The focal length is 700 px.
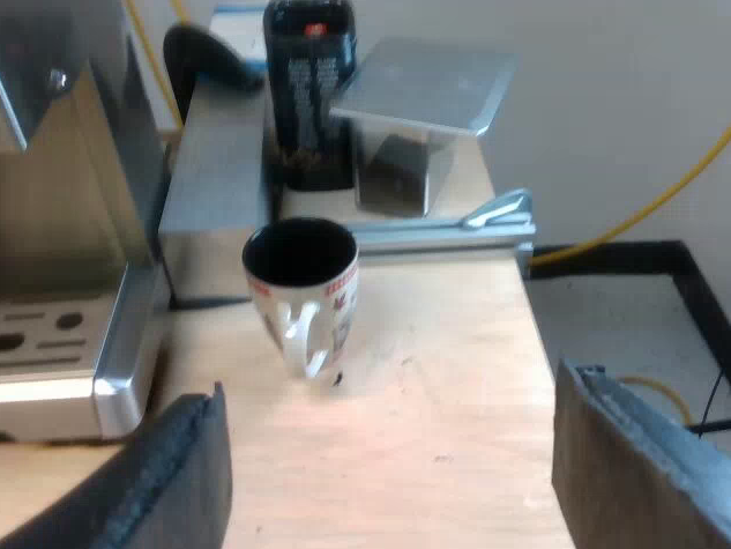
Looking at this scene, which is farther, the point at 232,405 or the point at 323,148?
the point at 323,148

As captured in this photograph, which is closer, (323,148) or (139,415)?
(139,415)

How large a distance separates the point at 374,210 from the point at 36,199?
1.014 feet

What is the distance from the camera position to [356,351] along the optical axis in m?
0.56

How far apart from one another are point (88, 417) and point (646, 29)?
4.095ft

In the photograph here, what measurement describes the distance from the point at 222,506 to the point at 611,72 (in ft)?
4.74

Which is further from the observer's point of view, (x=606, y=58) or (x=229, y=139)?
(x=606, y=58)

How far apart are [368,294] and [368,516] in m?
0.21

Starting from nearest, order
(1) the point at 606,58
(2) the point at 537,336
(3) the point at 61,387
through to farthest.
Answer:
(3) the point at 61,387
(2) the point at 537,336
(1) the point at 606,58

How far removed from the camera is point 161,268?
1.883ft

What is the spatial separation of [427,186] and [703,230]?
1.21m

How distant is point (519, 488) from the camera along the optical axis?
1.518 ft

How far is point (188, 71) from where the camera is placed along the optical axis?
77.2cm

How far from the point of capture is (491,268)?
0.64 metres

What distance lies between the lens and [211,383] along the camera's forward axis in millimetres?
546

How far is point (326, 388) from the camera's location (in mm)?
536

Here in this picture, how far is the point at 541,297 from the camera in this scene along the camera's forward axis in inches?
69.85

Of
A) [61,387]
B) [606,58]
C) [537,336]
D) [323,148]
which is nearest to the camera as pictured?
[61,387]

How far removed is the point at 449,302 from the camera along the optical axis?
60.4cm

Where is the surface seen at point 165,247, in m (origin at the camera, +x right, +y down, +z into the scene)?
(-0.159, -0.021, 0.569)

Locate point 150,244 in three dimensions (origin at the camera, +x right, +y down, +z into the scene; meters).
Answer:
(-0.169, -0.024, 0.560)

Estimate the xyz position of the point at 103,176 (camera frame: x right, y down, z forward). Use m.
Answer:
(-0.188, -0.071, 0.516)

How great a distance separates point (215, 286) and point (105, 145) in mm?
147
